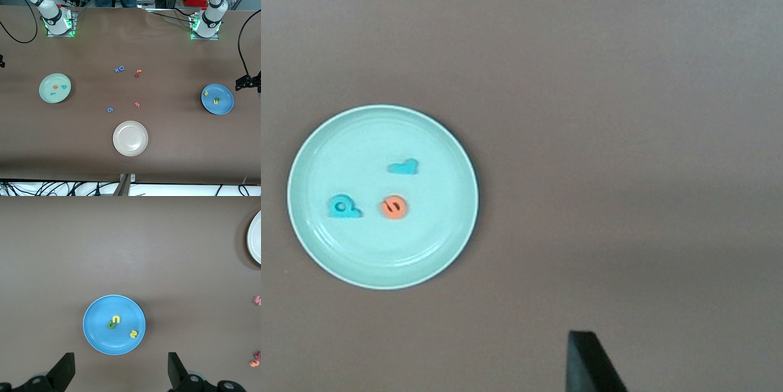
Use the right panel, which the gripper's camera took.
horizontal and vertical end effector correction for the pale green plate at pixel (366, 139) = Left by 0.073m, up by 0.022m
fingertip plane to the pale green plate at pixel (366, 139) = 0.406m
